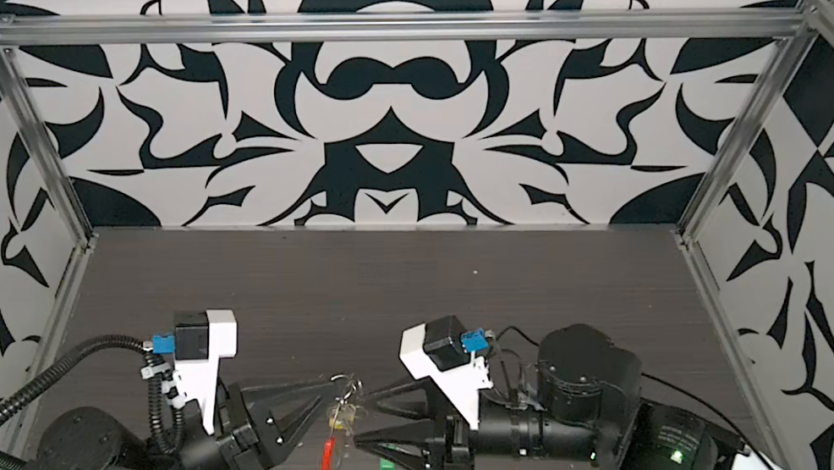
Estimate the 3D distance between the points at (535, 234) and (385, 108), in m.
0.387
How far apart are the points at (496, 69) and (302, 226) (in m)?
0.472
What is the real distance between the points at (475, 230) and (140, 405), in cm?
90.5
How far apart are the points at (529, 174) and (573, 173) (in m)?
0.088
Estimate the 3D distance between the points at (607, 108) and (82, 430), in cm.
97.3
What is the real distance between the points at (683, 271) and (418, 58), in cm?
64.3
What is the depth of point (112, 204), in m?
1.237
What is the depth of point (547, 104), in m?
1.082
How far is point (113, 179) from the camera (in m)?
1.209
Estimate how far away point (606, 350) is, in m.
0.458
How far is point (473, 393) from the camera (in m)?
0.522
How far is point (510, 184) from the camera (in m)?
1.209
